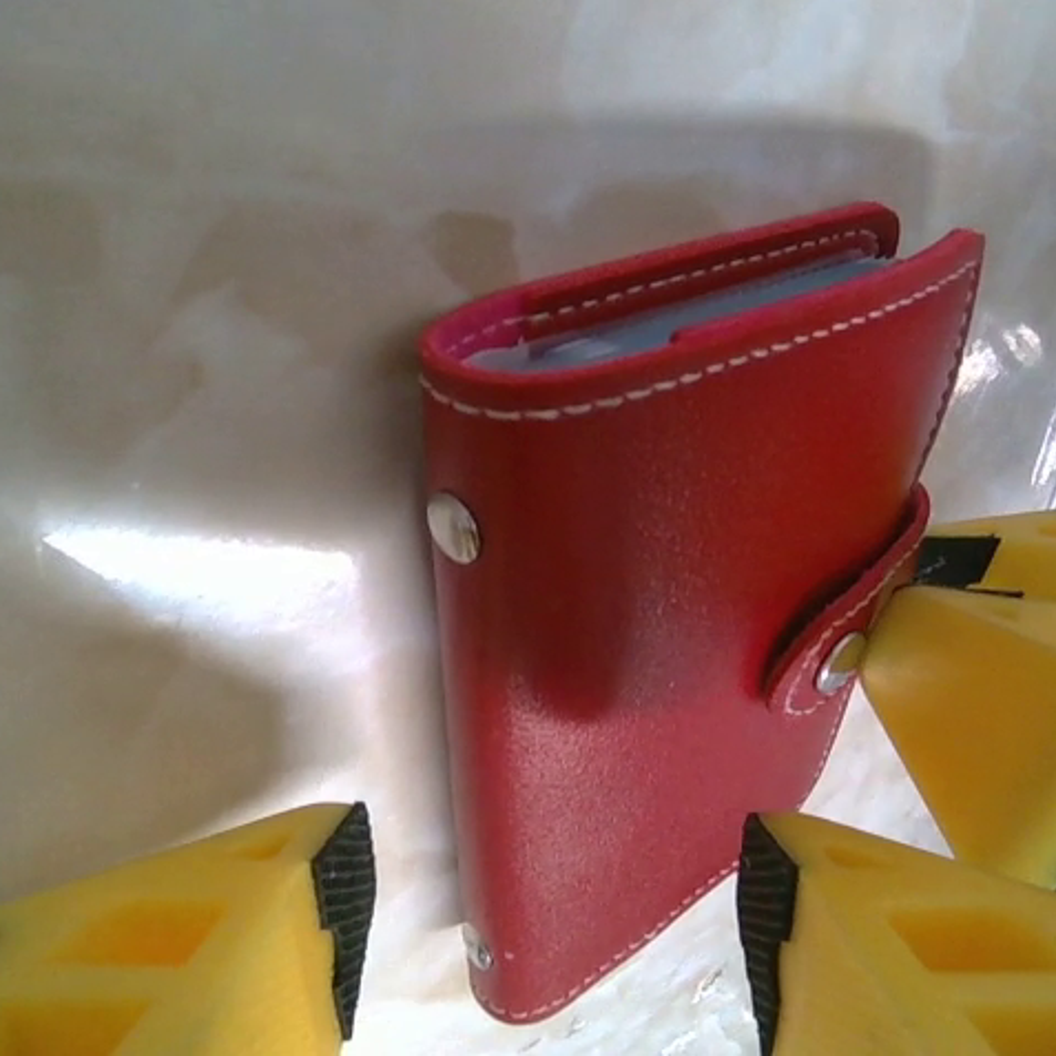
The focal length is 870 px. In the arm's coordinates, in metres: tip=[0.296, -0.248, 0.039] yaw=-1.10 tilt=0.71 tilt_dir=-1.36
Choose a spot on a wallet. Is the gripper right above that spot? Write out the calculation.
Wallet: at (680, 437)
Spot straight below the gripper: (505, 795)
Error right in the image: about 0.017 m
Error up in the image: about 0.043 m
Image right, in the arm's axes = (cos(yaw), sin(yaw)) = (cos(-1.10), sin(-1.10)) = (0.454, -0.891)
Image up, in the arm's axes = (-sin(yaw), cos(yaw)) = (0.891, 0.454)
Move = error right * image right + error up * image up = 0.017 * (0.454, -0.891) + 0.043 * (0.891, 0.454) = (0.046, 0.004) m
Goal = tip + move = (0.296, -0.248) + (0.046, 0.004) = (0.342, -0.244) m
Distance to move = sqrt(0.046^2 + 0.004^2) = 0.046 m
Lined up (within 0.02 m)? 0.046 >= 0.02, so no
